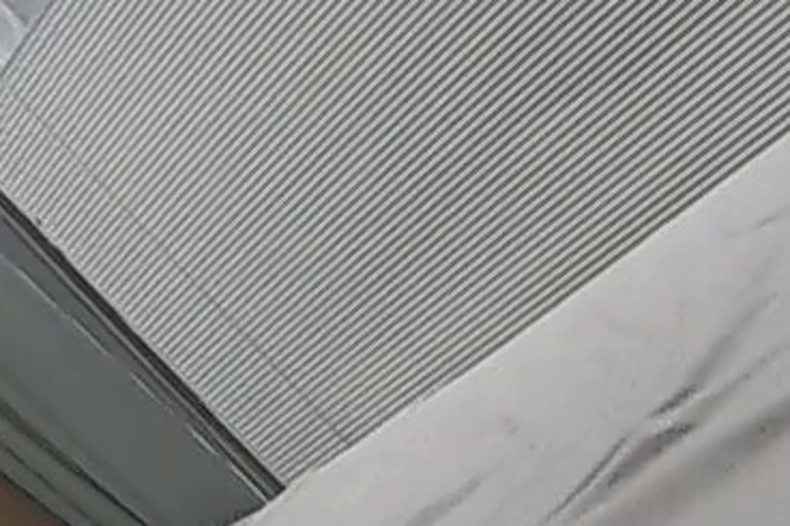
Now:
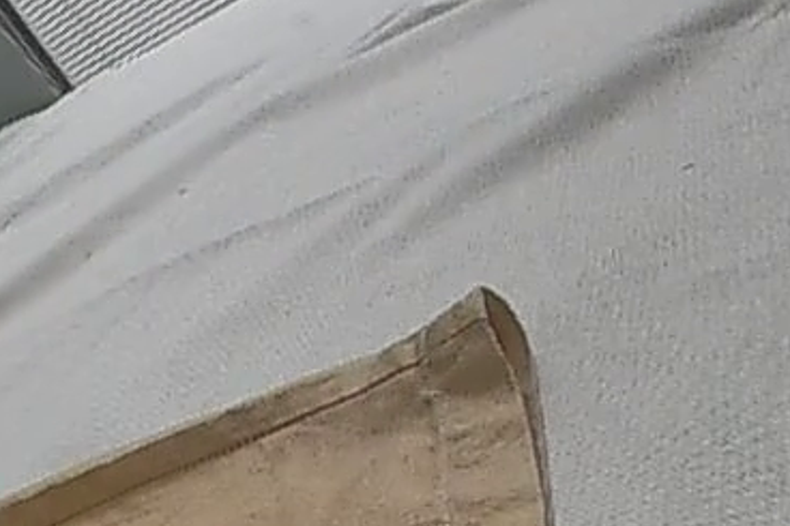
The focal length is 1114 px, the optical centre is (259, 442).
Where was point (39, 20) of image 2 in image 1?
[235, 418]
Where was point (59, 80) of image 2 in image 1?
[262, 481]
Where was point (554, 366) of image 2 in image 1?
out of view
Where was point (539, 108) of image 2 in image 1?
out of view
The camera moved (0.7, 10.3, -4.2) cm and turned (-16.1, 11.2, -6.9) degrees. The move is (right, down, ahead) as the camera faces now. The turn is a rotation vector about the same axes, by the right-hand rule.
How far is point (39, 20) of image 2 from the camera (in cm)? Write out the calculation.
Match in image 1: (235, 418)
Lens distortion: too large to triangulate
Depth: about 134.0 cm
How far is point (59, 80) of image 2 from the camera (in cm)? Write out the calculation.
Match in image 1: (262, 481)
Lens distortion: too large to triangulate
Depth: about 136.5 cm
